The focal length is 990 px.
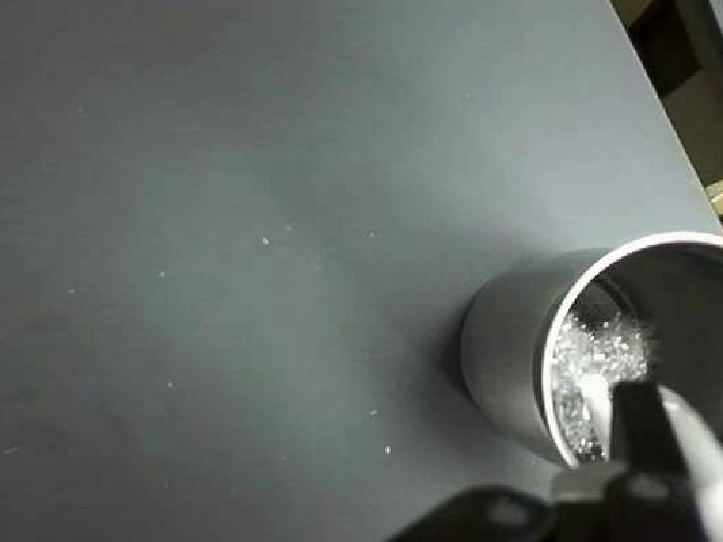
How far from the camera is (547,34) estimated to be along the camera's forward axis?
0.511 meters

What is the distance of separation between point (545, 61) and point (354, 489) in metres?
0.240

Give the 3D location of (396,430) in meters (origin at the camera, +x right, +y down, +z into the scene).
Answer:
(0.018, 0.081, 0.505)

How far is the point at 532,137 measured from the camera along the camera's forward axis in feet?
1.670

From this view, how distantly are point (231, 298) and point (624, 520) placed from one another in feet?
1.332

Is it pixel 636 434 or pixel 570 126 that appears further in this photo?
pixel 570 126

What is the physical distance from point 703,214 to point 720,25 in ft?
0.325

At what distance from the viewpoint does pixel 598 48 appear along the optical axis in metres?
0.510

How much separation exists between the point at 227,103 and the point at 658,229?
226 mm

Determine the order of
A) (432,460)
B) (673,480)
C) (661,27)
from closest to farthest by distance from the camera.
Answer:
(673,480) → (432,460) → (661,27)

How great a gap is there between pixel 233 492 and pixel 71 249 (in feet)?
0.466

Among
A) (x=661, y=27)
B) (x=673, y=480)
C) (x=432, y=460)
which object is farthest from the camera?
(x=661, y=27)

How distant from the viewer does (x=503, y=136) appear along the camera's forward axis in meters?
0.509

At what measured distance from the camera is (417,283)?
50.8cm

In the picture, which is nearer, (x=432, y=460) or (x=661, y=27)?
(x=432, y=460)

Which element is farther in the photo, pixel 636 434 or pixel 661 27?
pixel 661 27

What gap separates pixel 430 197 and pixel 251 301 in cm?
10.3

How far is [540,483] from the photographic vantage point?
19.80 inches

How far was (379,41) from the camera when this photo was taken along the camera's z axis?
1.680 feet

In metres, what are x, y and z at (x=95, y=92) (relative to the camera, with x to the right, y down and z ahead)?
(-0.126, -0.085, 0.514)

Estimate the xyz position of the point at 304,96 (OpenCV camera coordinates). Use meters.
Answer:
(-0.027, -0.086, 0.512)

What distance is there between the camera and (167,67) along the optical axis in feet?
1.686

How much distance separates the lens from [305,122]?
511 mm
